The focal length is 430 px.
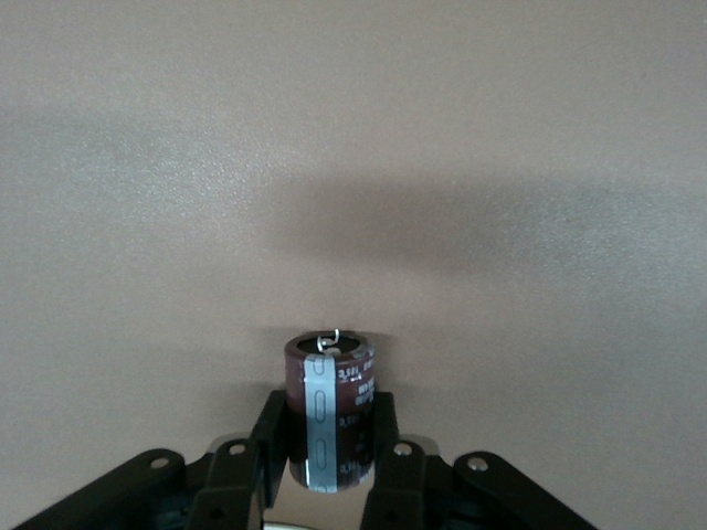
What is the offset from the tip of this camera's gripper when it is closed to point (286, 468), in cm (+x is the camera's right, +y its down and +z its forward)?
(-1.7, 1.6, 0.3)

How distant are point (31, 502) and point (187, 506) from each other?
11.4 cm

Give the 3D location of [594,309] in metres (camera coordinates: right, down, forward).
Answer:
(0.088, 0.015, 0.157)

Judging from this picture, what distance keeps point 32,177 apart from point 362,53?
124 mm

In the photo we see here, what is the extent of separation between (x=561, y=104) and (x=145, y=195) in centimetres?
14.9

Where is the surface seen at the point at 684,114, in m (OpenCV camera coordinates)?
(0.113, -0.054, 0.146)

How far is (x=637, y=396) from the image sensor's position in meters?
0.16

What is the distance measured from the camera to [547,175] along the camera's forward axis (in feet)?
0.49

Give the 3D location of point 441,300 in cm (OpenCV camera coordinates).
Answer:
(3.1, 1.1, 15.7)

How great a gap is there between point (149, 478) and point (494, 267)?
12.4 centimetres

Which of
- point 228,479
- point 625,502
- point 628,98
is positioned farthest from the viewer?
point 625,502

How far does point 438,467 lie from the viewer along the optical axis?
11.7 cm

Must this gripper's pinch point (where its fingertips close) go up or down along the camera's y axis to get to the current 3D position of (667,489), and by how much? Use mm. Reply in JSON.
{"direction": "down", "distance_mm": 25}

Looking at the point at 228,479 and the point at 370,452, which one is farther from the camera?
the point at 370,452

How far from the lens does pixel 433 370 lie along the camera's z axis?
16.1cm

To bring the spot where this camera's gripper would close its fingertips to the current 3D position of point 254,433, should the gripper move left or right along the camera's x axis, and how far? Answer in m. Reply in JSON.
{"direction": "left", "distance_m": 0.021}

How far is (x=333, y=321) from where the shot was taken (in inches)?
6.22

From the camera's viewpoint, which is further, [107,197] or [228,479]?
[107,197]

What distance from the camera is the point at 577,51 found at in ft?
0.47

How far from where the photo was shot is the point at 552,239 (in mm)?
153

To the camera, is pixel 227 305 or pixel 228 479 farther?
pixel 227 305

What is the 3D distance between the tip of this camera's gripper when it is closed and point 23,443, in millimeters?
120

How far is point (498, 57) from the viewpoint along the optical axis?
0.14 metres

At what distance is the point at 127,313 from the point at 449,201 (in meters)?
0.12

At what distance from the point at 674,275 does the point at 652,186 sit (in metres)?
0.03

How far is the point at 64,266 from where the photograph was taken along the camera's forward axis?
155 mm

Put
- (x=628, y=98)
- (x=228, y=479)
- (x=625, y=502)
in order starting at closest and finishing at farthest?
(x=228, y=479) → (x=628, y=98) → (x=625, y=502)
